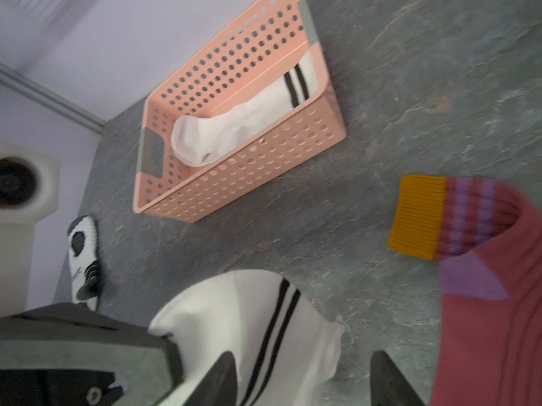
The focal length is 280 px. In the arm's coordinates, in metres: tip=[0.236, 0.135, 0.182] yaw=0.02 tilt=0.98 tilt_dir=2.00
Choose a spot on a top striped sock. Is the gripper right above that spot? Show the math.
Top striped sock: at (470, 224)
Spot straight below the gripper: (408, 352)
Offset right in the image ≈ 0.064 m
Offset up in the image ≈ 0.092 m
Image right, in the arm's axes = (cos(yaw), sin(yaw)) = (cos(0.02), sin(0.02)) = (1.000, 0.020)
Image up, in the arm's axes = (-sin(yaw), cos(yaw)) = (-0.020, 1.000)
Move = offset right × image right + offset up × image up = 0.064 × (1.000, 0.020) + 0.092 × (-0.020, 1.000) = (0.062, 0.093) m
New position = tip + move = (0.236, 0.135) + (0.062, 0.093) = (0.298, 0.228) m
Distance to move = √(0.062² + 0.093²) = 0.112 m
Lined up (within 0.02 m)? 0.112 ≥ 0.02, so no
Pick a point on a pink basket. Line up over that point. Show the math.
Pink basket: at (234, 66)
Spot straight below the gripper: (408, 352)
Offset right in the image ≈ -0.187 m
Offset up in the image ≈ 0.357 m
Image right, in the arm's axes = (cos(yaw), sin(yaw)) = (cos(0.02), sin(0.02)) = (1.000, 0.020)
Image up, in the arm's axes = (-sin(yaw), cos(yaw)) = (-0.020, 1.000)
Move = offset right × image right + offset up × image up = -0.187 × (1.000, 0.020) + 0.357 × (-0.020, 1.000) = (-0.194, 0.353) m
New position = tip + move = (0.236, 0.135) + (-0.194, 0.353) = (0.042, 0.488) m
Distance to move = √((-0.194)² + 0.353²) = 0.403 m
Already lined up (within 0.02 m)? 0.403 ≥ 0.02, so no
